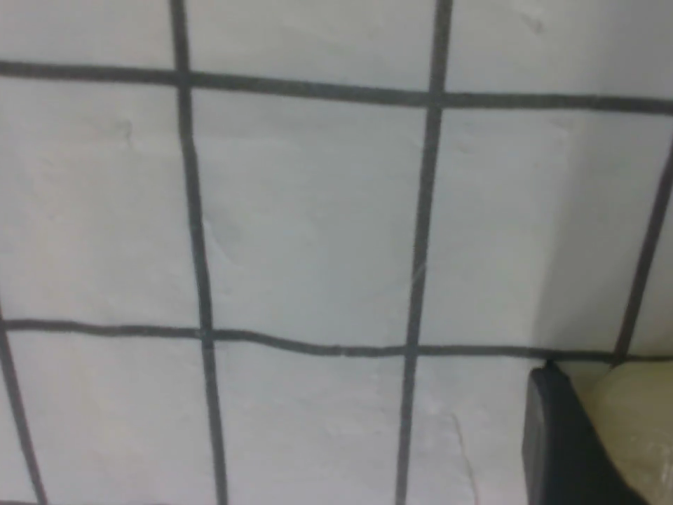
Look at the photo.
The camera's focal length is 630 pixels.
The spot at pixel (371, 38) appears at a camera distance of 9.7 centimeters.
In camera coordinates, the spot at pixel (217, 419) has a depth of 13.0 centimeters.
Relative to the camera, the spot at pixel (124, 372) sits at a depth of 12.7 centimeters.
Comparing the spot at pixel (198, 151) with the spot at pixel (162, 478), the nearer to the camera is the spot at pixel (198, 151).
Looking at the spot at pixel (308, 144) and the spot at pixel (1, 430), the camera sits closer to the spot at pixel (308, 144).
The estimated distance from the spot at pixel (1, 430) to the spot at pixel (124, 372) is 3.1 centimeters.
